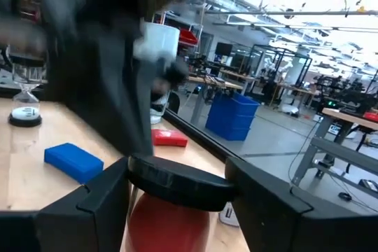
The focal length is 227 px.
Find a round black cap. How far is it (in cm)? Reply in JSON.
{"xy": [172, 183], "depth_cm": 7.9}
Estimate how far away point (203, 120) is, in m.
3.527
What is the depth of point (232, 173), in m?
0.096
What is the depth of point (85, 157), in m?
0.263
